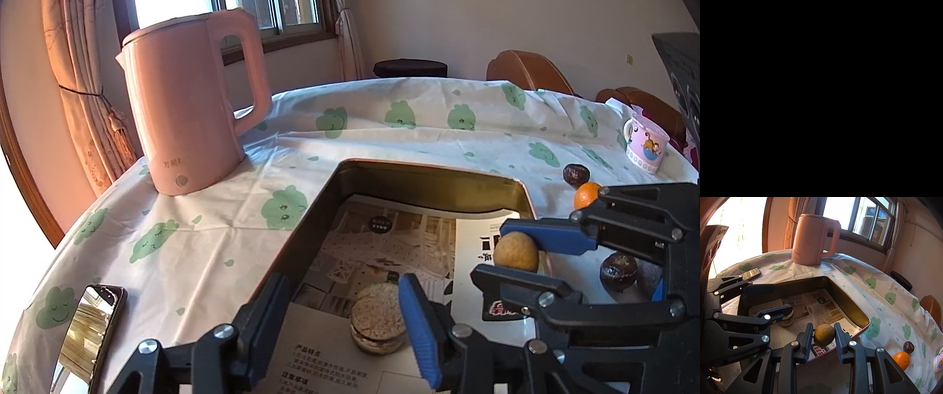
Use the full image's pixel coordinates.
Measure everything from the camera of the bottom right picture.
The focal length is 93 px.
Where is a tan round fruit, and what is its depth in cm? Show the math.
Pixel: (824, 334)
Edge pixels: (814, 331), (833, 340)
Size in the image = sqrt((833 - 814)^2 + (340 - 331)^2) = 21 px
Real size ≈ 2.4 cm
Depth = focal length * real size / size in the image = 93 * 2.4 / 21 = 10.6 cm
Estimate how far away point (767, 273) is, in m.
0.272
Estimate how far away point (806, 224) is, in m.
0.246
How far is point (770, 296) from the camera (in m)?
0.174
